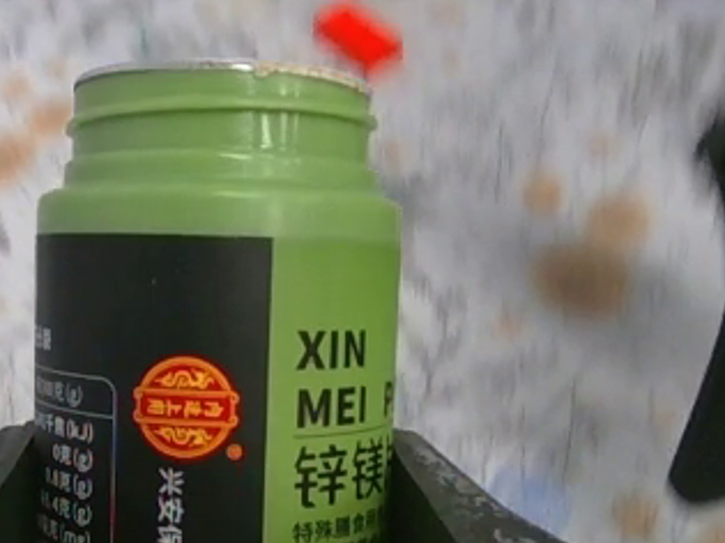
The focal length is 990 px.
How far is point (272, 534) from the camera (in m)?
0.114
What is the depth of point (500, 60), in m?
0.548
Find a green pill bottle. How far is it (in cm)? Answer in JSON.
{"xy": [215, 224], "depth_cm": 11.1}
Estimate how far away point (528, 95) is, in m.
0.531
